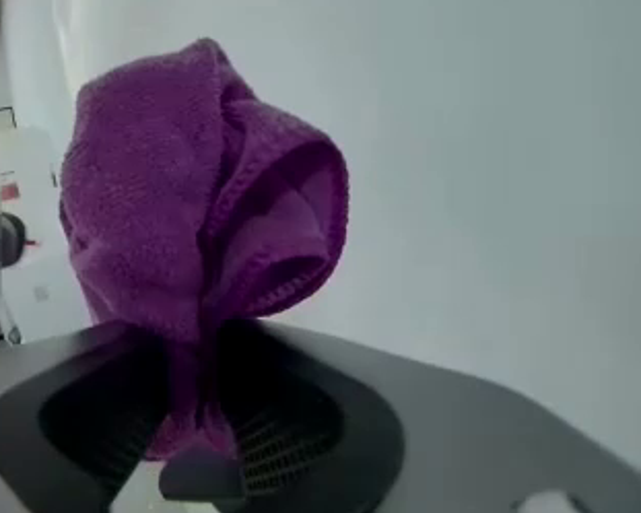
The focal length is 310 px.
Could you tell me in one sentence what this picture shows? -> A dark gripper is holding a bunched purple cloth in front of a plain, pale background.
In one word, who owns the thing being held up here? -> Unknown
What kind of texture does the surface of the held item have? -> Fuzzy, like terry or microfibre
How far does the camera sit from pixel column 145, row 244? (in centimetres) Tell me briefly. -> Depth: 7.8 cm.
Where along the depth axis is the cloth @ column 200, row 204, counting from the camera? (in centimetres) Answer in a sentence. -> That's 8.6 cm.
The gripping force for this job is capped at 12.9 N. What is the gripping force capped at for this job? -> The gripping force is capped at 12.9 N.
